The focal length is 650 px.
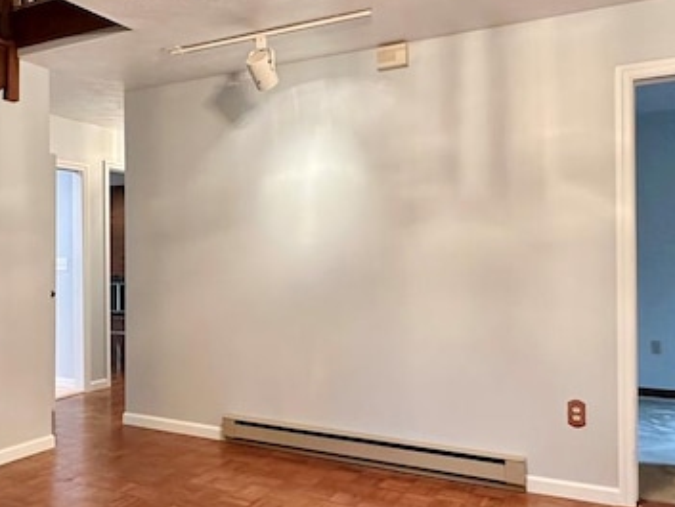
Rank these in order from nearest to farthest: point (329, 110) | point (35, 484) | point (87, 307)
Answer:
point (35, 484) → point (329, 110) → point (87, 307)

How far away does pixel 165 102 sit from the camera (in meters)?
4.26

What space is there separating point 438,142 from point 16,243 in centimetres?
242

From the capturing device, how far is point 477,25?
340 cm

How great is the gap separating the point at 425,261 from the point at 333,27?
128 centimetres

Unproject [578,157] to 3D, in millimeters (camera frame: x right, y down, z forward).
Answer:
(1109, -445, 3272)

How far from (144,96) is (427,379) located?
261 cm

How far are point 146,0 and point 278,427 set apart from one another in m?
2.44

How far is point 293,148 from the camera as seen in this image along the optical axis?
3881 mm

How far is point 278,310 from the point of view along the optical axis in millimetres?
3905

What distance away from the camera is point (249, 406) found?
3.97m

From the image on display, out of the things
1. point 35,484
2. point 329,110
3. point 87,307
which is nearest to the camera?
point 35,484

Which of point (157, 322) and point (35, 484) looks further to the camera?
point (157, 322)

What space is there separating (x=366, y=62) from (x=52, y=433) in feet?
9.61

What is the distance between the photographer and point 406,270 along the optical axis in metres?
3.58

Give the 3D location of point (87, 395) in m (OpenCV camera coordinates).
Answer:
(-2.10, 1.19, 5.17)

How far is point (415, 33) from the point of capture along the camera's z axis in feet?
11.4

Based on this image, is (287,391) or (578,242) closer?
(578,242)

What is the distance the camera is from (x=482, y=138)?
11.3 feet

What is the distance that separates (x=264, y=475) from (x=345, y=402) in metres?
0.62

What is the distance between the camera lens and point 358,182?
3700 mm

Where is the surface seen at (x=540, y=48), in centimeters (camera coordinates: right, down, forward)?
(96, -99, 336)

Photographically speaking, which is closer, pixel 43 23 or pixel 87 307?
pixel 43 23
